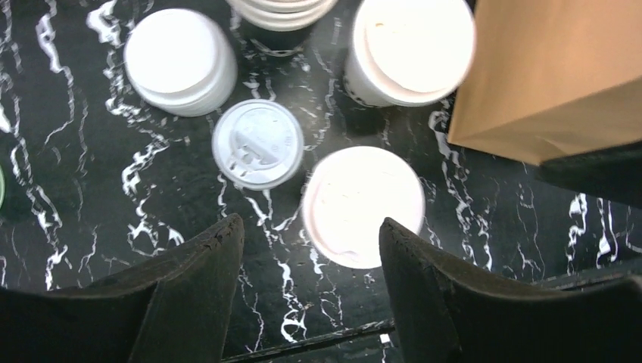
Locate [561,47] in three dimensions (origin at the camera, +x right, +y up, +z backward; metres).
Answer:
(0.154, 0.086, -0.202)

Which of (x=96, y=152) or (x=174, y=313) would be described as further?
(x=96, y=152)

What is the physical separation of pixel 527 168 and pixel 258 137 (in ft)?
0.983

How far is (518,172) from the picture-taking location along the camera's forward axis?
1.200 ft

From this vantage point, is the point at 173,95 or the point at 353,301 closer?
the point at 173,95

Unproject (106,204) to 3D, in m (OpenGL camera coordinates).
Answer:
(-0.206, -0.020, -0.320)

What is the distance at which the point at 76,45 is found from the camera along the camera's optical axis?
1.007 ft

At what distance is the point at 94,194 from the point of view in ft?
1.044

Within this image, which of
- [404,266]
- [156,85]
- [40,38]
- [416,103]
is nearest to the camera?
[404,266]

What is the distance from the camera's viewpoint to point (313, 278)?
13.71 inches

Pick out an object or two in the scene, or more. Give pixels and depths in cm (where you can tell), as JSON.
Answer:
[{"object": "white-walled cup", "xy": [408, 49], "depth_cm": 22.2}, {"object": "green-walled cup", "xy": [1, 186]}, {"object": "open brown paper bag", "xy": [553, 75], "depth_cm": 20.3}, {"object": "loose flat lid", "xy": [257, 144], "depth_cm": 31.7}]

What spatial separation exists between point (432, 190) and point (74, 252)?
373 mm

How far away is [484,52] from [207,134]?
277 mm

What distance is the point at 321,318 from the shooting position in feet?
1.155

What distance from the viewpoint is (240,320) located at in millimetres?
343

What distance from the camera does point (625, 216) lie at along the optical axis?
384 millimetres

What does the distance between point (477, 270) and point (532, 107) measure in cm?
17.7

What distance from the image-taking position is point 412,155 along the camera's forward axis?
35.0 cm
